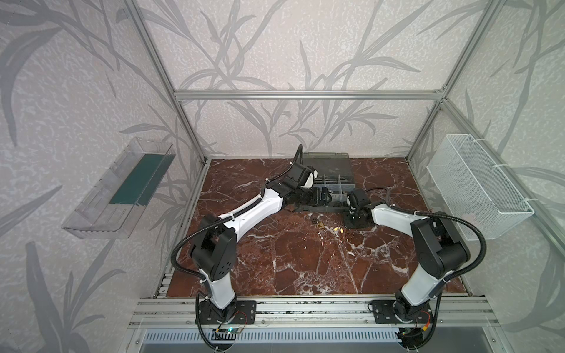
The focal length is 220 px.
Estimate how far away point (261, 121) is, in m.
1.10
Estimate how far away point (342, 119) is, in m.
1.10
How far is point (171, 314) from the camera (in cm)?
76.5
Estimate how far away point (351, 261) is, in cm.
87.2
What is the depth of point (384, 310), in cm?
75.3
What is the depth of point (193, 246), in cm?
49.5
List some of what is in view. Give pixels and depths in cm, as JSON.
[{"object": "aluminium back crossbar", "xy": [433, 95], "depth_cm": 96.6}, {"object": "aluminium frame post", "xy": [423, 131], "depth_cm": 111.6}]
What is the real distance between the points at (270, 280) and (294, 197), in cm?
38.5
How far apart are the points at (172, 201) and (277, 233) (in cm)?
50.7
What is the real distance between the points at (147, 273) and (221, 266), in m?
0.57
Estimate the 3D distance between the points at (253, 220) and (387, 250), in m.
0.63
